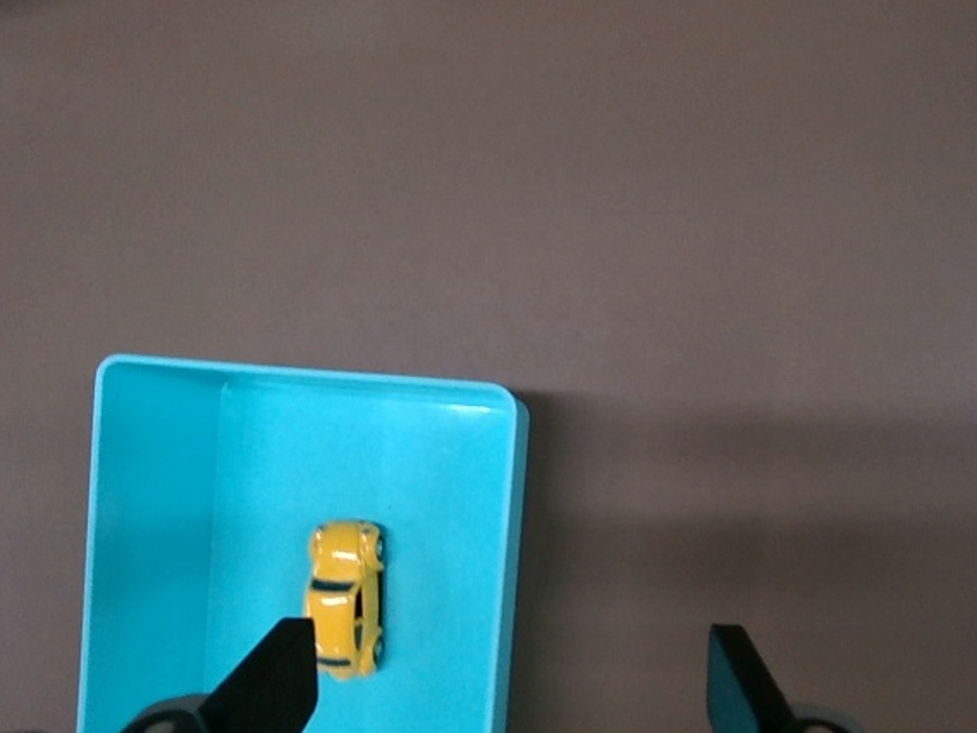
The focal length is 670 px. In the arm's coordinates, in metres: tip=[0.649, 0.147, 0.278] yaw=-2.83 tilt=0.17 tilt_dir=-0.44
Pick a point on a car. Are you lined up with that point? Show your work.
Car: at (348, 594)
Where the gripper would land: (594, 514)
Gap right in the image: about -0.154 m
Gap up in the image: about -0.046 m
Image right, in the arm's axes = (cos(yaw), sin(yaw)) = (cos(-2.83), sin(-2.83)) = (-0.952, -0.307)
Image up, in the arm's axes = (-sin(yaw), cos(yaw)) = (0.307, -0.952)
Move = gap right * image right + gap up * image up = -0.154 * (-0.952, -0.307) + (-0.046) * (0.307, -0.952) = (0.132, 0.091) m
Goal = tip + move = (0.649, 0.147) + (0.132, 0.091) = (0.781, 0.238) m
Distance to move = sqrt(0.132^2 + 0.091^2) = 0.160 m
Lined up (within 0.02 m)? 0.160 >= 0.02, so no
